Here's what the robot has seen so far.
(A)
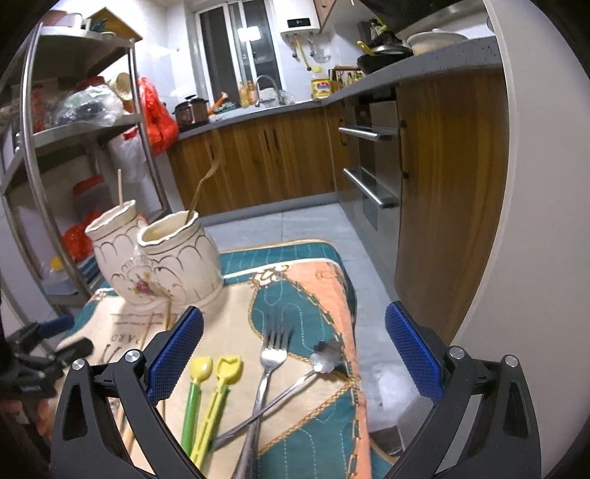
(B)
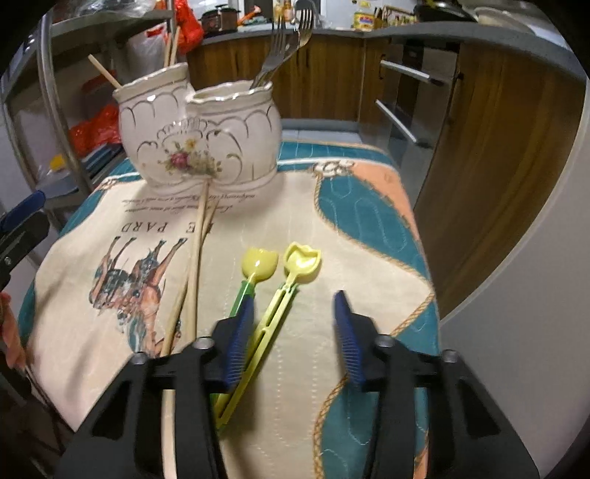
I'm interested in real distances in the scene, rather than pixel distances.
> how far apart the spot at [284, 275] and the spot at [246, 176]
0.104 meters
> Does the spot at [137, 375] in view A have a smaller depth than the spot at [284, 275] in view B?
yes
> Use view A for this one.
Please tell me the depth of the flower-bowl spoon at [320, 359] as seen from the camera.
0.159 meters
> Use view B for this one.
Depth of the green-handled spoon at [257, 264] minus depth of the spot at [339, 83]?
-1.073 meters
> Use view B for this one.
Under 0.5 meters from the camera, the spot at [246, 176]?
yes
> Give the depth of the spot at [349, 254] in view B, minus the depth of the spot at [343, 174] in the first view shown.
-1.140 meters
